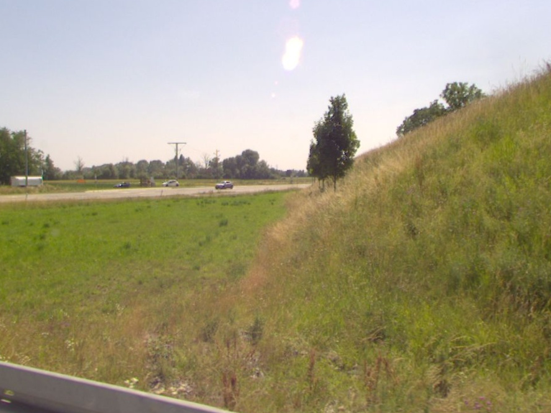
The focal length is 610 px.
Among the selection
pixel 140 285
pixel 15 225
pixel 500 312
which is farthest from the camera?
pixel 15 225

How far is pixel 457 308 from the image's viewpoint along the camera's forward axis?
10.1m

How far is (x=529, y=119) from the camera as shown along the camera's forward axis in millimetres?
16105

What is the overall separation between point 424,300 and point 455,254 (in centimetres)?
168

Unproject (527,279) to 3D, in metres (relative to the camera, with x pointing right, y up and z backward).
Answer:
(3.95, -1.09, -9.83)

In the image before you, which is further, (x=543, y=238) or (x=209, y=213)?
(x=209, y=213)

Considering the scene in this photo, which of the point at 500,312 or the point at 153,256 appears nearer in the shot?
the point at 500,312

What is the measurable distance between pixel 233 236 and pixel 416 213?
21.2m

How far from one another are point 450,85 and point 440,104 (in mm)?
2337

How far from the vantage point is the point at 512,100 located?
18.9m

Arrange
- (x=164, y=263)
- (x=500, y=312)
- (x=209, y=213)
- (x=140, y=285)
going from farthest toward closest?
(x=209, y=213), (x=164, y=263), (x=140, y=285), (x=500, y=312)

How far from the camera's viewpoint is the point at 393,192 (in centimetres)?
1781

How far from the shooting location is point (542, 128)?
48.5 feet

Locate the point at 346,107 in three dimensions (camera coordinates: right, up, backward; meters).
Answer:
(3.51, 4.74, -30.55)

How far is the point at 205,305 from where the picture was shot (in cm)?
1534

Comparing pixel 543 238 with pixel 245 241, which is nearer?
pixel 543 238

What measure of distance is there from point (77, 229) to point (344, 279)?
29.2 metres

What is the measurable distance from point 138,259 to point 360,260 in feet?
47.1

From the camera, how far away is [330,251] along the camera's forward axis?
17.2 metres

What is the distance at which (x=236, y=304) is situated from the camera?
16606mm

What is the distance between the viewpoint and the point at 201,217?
51.3 metres

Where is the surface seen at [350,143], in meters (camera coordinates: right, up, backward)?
(3.61, 2.99, -30.03)

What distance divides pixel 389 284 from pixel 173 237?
1000 inches
